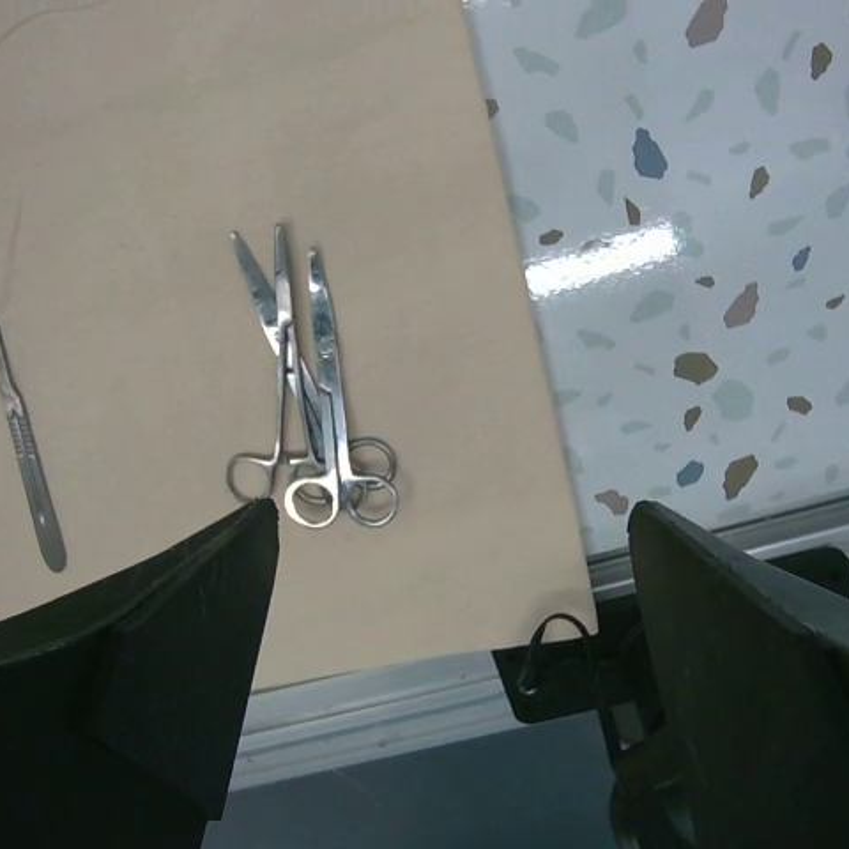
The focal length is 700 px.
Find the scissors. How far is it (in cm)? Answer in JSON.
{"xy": [275, 299], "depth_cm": 30.9}
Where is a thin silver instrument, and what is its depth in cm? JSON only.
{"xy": [46, 526], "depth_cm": 35.7}
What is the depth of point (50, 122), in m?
0.276
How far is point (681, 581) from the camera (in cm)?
11.4
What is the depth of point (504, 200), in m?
0.294
